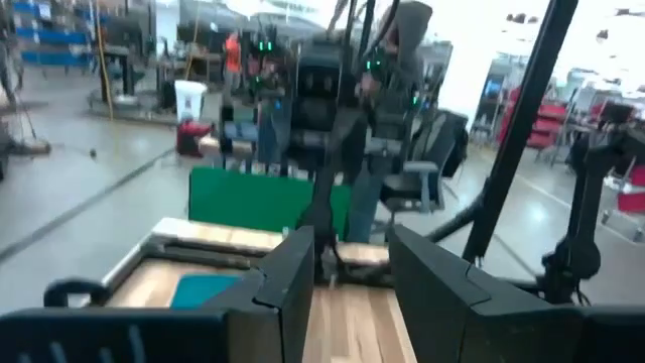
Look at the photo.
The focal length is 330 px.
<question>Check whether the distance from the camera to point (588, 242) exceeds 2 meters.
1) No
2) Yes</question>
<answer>1</answer>
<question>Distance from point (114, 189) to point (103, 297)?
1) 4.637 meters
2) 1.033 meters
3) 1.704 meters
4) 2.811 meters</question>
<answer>4</answer>
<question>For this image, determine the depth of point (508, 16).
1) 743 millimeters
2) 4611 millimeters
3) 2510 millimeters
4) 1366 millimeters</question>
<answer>2</answer>
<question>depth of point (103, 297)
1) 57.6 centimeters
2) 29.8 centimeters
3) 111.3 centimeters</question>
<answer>1</answer>
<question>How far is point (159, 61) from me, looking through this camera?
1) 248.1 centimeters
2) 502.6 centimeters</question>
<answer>2</answer>
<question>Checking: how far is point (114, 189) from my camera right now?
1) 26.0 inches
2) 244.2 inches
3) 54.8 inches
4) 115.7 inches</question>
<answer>4</answer>
